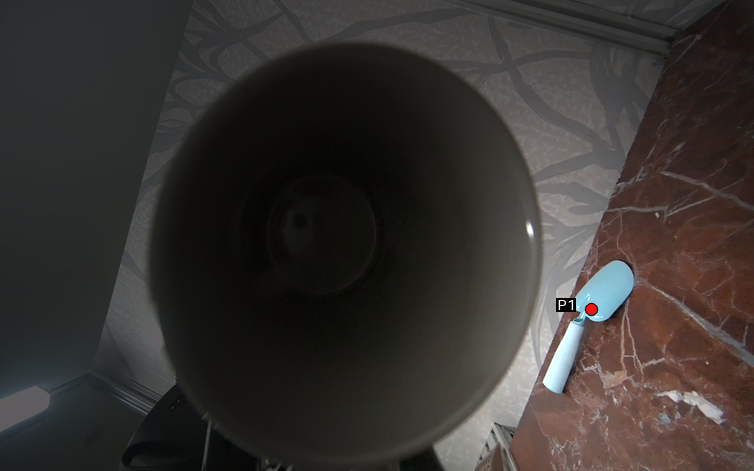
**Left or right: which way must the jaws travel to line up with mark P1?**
From what I can see, right.

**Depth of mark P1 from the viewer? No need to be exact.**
That's 37 centimeters.

